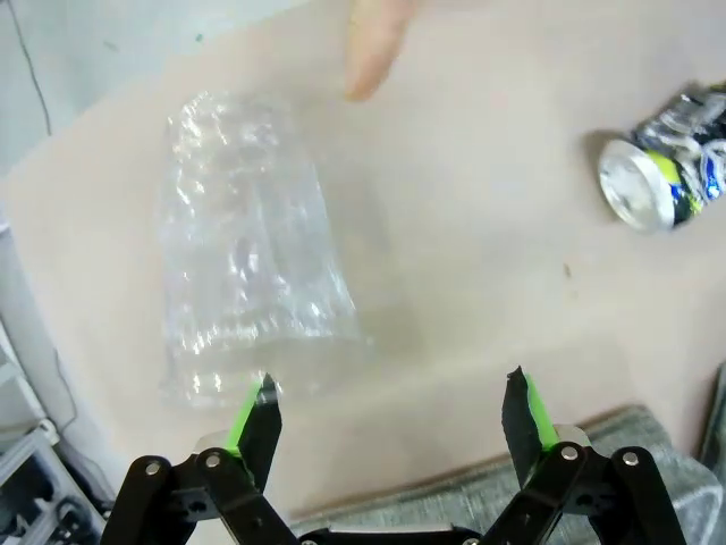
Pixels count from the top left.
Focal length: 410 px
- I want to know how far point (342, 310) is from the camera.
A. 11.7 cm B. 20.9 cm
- B.
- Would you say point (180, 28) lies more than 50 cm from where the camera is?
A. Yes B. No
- A.
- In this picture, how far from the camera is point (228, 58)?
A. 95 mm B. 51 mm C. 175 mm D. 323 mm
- C.
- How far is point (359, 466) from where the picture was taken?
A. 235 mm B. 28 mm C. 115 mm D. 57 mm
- A.
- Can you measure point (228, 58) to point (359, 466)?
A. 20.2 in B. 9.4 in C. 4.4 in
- B.
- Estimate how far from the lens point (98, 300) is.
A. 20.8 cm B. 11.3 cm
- A.
